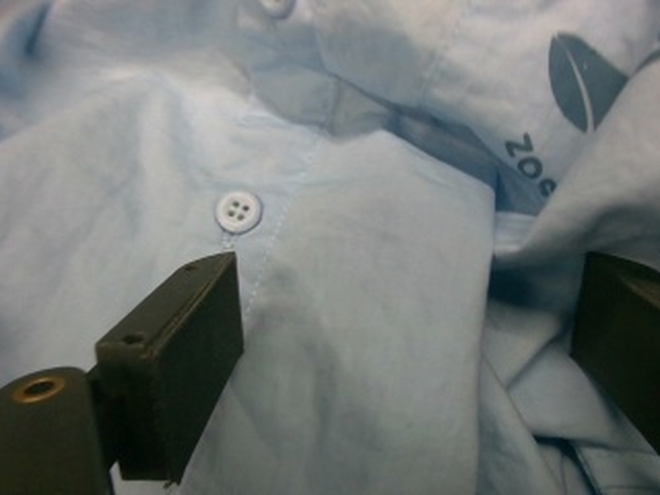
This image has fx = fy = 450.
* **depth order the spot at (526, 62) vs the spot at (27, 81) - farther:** spot at (27, 81)
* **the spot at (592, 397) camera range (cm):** 8.3
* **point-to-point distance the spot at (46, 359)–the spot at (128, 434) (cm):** 3.9
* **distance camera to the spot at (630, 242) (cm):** 7.7
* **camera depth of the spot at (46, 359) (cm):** 9.4
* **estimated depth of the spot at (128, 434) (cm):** 6.8
